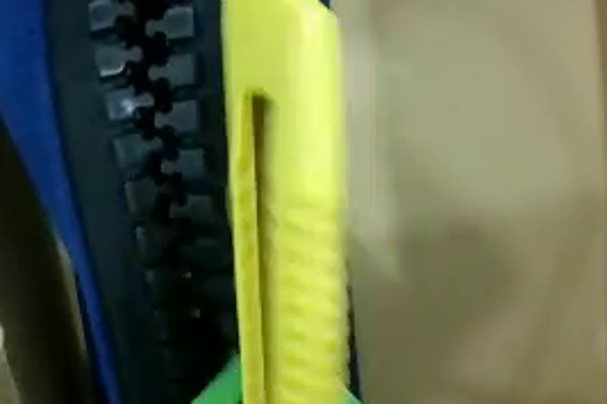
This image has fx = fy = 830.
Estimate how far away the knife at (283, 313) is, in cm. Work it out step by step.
Actual size ≈ 1.5 cm
Opposite edges: (237, 316), (346, 311)
Size in pixels = √((346 - 237)² + (316 - 311)²) = 109 px
Distance = focal length · actual size / size in pixels = 830 · 1.5 / 109 = 11.4 cm
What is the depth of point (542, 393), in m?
0.269
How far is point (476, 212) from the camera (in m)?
0.252
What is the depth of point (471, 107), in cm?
24.5
